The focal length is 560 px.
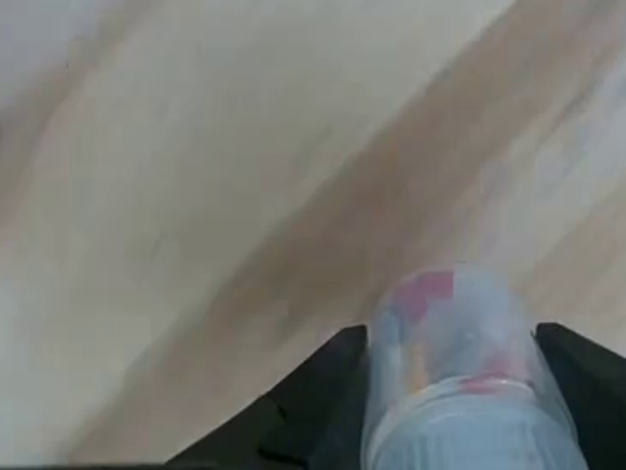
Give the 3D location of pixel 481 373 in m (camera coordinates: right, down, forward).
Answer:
(0.025, 0.020, 0.078)

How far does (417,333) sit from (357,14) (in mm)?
58

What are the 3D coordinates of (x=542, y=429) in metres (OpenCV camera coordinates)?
(0.031, 0.026, 0.070)

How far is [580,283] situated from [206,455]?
96 mm

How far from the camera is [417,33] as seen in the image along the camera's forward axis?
10.3 cm

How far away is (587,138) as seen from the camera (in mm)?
112

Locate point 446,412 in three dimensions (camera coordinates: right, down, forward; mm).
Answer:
(18, 24, 72)

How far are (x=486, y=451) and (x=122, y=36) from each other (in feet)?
0.29

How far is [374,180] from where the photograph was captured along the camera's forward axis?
0.364 ft

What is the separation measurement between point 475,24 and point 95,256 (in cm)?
8.4

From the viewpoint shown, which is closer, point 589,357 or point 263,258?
point 589,357

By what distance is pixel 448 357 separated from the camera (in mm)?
82

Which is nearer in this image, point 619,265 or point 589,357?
point 589,357

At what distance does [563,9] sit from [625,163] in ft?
0.12

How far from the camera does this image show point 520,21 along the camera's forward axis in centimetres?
10.4

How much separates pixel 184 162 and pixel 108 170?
0.043 ft

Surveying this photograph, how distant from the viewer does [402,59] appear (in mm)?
105

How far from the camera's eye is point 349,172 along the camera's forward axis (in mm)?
110

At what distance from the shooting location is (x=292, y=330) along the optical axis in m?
0.12

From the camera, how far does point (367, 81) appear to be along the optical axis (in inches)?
4.15

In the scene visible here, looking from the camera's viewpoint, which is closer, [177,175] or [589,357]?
[589,357]
